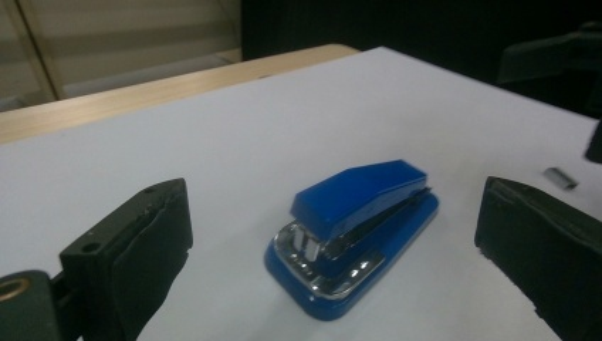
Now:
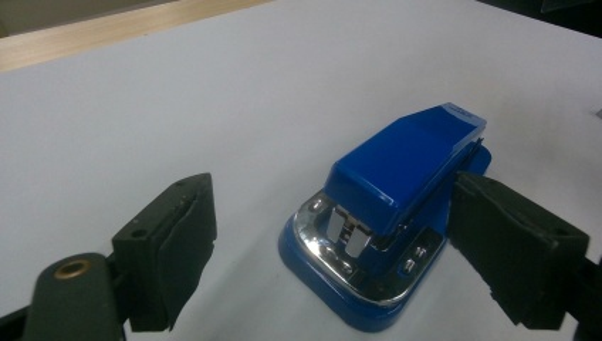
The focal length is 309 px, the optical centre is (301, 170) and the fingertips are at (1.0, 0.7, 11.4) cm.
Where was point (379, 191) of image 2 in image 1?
[320, 212]
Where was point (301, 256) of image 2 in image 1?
[277, 262]
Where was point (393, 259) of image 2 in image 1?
[344, 267]
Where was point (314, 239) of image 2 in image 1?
[287, 250]
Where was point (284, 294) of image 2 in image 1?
[263, 290]
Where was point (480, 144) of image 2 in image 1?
[429, 192]
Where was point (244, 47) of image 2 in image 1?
[256, 110]
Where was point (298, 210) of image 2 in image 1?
[279, 232]
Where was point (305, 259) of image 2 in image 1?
[280, 264]
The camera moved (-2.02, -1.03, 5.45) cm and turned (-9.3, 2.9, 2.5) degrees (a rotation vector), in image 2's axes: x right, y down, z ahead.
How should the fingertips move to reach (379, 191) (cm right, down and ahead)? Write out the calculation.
Same point in image 1: (320, 212)
Lens distortion: small
Corrected for the turn = (320, 212) rotated by (9.3, -2.9, -2.5) degrees = (305, 161)
Parallax in x = 305 - 379 = -74 px
Pixels from centre = 305 - 301 = 4 px
Depth = (focal length × move right - pixels from centre × move ahead) / parallax = (309 × (-2.02) - 4 × 5.45) / (-74) = (-624.18 - 21.8) / (-74) = -645.98 / (-74) = 8.7 cm
Right of the camera = (x - centre x) × depth / focal length = (379 - 301) × 8.7 / 309 = 2.2 cm
Down from the camera = (y - centre y) × depth / focal length = (191 - 170) × 8.7 / 309 = 0.6 cm
From the fingertips = (right, down, depth) - fingertips = (2.2, 0.6, 8.7) - (1.0, 0.7, 11.4) = (1.2, -0.1, -2.7) cm
Between the fingers? yes
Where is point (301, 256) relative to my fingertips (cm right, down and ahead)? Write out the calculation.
Same point in image 1: (277, 262)
Lens distortion: small
Corrected for the turn = (277, 262) rotated by (9.3, -2.9, -2.5) degrees = (265, 211)
Parallax in y = 211 - 256 = -45 px
Pixels from centre = 211 - 170 = 41 px
Depth = (focal length × move down - pixels from centre × move ahead) / parallax = (309 × (-1.03) - 41 × 5.45) / (-45) = (-318.27 - 223.45) / (-45) = -541.72 / (-45) = 12.0 cm
Right of the camera = (x - centre x) × depth / focal length = (301 - 301) × 12.0 / 309 = 0.0 cm
Down from the camera = (y - centre y) × depth / focal length = (256 - 170) × 12.0 / 309 = 3.3 cm
From the fingertips = (right, down, depth) - fingertips = (0.0, 3.3, 12.0) - (1.0, 0.7, 11.4) = (-1.0, 2.6, 0.6) cm
Between the fingers? no
